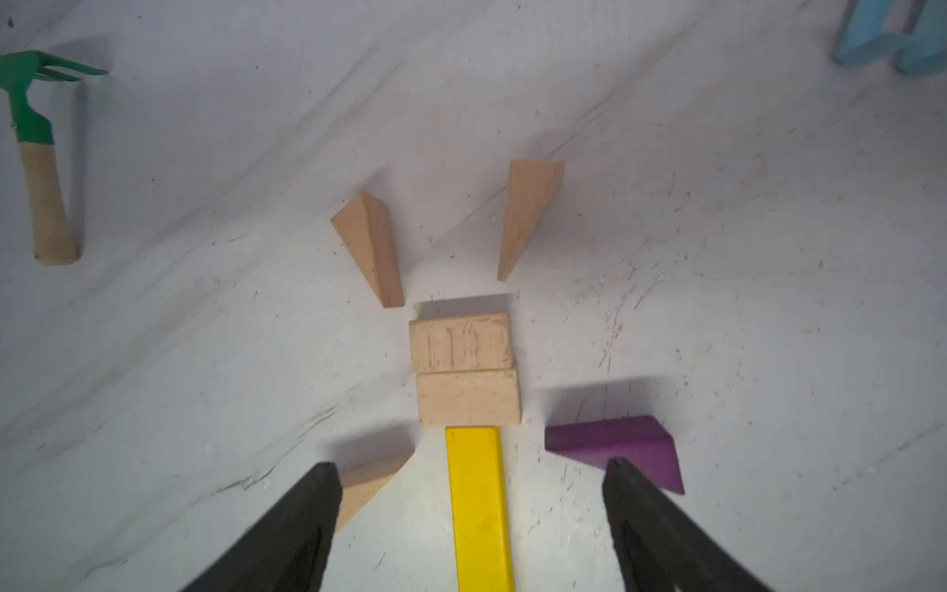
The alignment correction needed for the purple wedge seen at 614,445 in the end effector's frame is 7.0 cm to the right and 4.6 cm down.
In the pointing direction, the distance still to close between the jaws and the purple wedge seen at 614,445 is 5.0 cm.
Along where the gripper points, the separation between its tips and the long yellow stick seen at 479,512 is 5.4 cm.
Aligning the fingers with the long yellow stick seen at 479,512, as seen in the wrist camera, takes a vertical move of 10.1 cm down.
